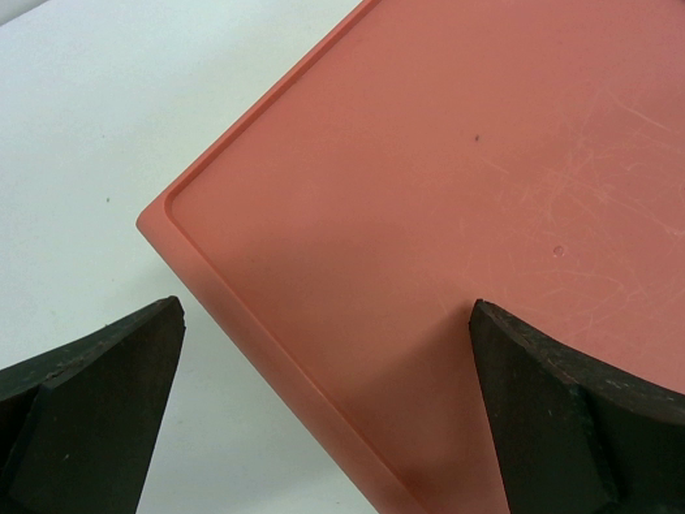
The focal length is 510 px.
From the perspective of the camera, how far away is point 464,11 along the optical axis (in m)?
0.154

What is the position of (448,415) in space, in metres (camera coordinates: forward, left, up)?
(0.150, -0.031, -0.047)

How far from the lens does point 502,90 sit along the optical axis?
151mm

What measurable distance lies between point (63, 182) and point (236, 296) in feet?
0.785

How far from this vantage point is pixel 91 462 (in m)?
0.100

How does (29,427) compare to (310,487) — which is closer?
(29,427)

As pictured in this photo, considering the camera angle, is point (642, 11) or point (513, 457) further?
point (642, 11)

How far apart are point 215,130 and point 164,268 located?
0.092m

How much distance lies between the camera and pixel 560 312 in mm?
146

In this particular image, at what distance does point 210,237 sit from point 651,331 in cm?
13.1

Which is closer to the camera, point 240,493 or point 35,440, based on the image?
point 35,440

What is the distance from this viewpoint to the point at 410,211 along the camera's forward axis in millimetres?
151

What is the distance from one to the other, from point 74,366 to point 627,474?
3.65 inches

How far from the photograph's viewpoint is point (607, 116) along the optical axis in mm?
148

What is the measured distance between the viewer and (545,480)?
96mm

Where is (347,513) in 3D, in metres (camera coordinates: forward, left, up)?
(0.294, -0.003, -0.147)

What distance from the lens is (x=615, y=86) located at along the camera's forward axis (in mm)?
148
